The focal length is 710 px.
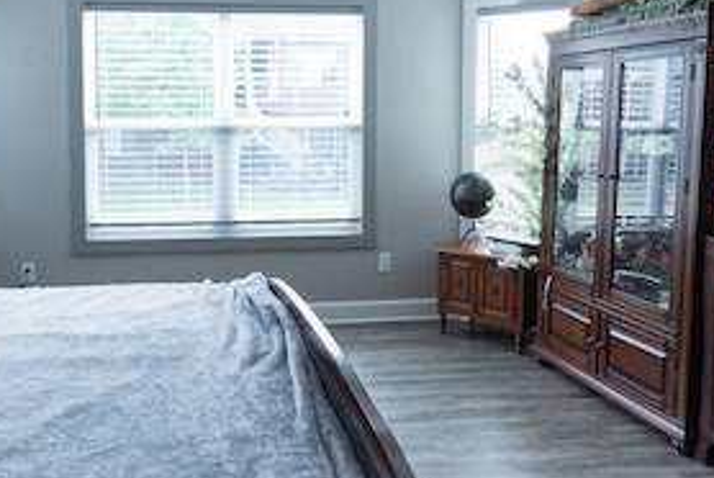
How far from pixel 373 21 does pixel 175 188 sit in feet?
5.30

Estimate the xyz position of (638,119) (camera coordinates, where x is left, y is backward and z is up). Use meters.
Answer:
(-1.21, -3.30, 0.54)

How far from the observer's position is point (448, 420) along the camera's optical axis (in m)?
3.28

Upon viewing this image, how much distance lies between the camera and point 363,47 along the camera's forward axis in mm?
4392

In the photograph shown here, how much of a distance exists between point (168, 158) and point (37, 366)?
8.66ft

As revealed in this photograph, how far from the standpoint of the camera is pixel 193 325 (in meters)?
2.13

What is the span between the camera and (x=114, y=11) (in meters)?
3.99

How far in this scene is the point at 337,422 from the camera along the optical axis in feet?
5.07

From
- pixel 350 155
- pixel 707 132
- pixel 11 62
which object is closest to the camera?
pixel 707 132

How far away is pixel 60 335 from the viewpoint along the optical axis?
6.50 feet

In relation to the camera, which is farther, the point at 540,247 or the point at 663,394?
the point at 540,247

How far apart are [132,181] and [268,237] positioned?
923 millimetres

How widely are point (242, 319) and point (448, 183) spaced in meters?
2.75

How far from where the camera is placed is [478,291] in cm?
434

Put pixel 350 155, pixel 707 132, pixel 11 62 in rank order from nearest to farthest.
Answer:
pixel 707 132 → pixel 11 62 → pixel 350 155

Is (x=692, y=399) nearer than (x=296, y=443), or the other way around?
(x=296, y=443)

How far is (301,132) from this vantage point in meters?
4.43

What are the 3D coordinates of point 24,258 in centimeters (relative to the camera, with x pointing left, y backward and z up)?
(203, -406, -12)

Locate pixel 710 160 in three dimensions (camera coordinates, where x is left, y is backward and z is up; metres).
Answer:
(-1.33, -2.94, 0.32)

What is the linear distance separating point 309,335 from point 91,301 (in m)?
0.89

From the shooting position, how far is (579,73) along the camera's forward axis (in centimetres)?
369

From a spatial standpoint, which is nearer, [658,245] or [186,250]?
[658,245]

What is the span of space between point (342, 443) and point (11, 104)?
3.41m
